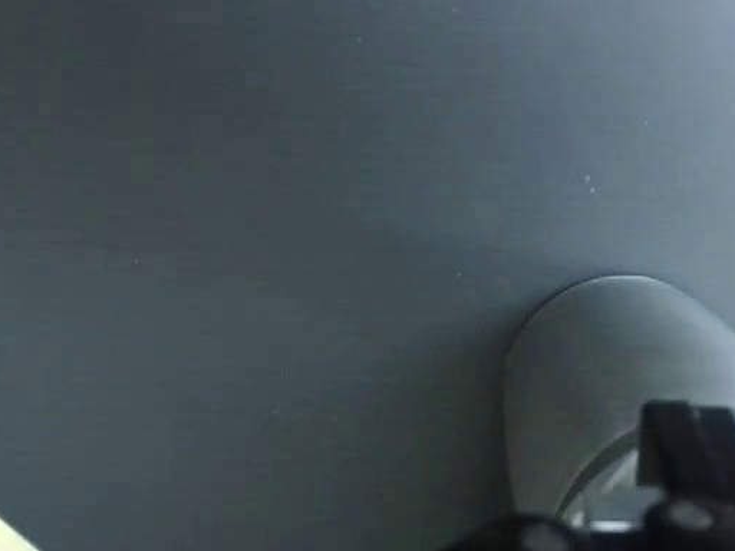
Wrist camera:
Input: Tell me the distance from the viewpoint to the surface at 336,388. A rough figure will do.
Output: about 17 in
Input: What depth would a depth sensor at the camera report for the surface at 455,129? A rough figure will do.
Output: about 17 in
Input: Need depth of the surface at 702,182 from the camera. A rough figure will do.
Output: about 16 in
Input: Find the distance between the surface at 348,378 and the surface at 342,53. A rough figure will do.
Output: about 5 in
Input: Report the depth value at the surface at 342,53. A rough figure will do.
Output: about 17 in
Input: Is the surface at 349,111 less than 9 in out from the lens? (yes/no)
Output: no
